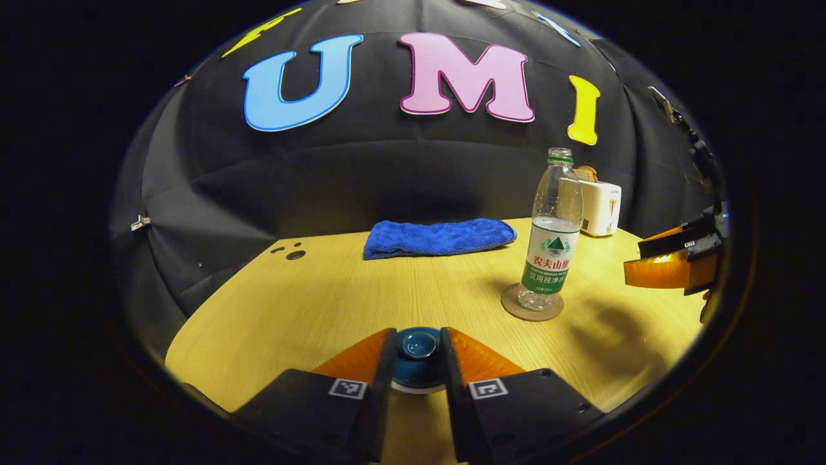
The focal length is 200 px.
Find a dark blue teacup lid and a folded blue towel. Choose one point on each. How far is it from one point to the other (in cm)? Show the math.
Dark blue teacup lid: at (418, 349), depth ≈ 11.4 cm
Folded blue towel: at (439, 237), depth ≈ 47.8 cm
Offset across the image ≈ 9.6 cm
Depth offset = 47.8 − 11.4 = 36.4 cm
Distance = √(offset across the image² + depth offset²) = √(9.6² + 36.4²) = 37.6 cm
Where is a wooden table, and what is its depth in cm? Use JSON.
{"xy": [310, 297], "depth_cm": 29.8}
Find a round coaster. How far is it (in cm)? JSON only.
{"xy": [532, 309], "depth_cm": 22.5}
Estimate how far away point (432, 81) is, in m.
0.348
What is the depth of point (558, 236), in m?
0.182
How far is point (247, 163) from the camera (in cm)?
38.9
